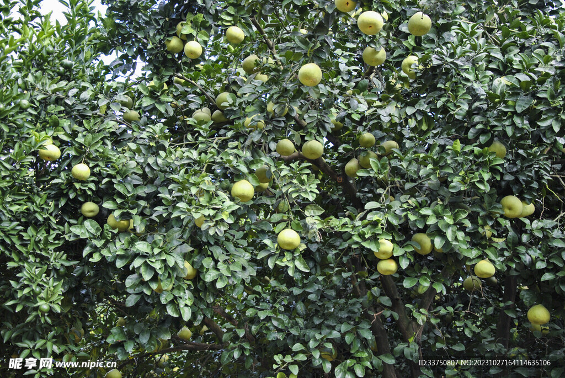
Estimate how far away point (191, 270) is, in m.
3.229
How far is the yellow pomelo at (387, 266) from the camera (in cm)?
344.1
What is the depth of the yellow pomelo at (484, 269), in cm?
327.3
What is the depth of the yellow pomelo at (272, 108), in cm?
362.1
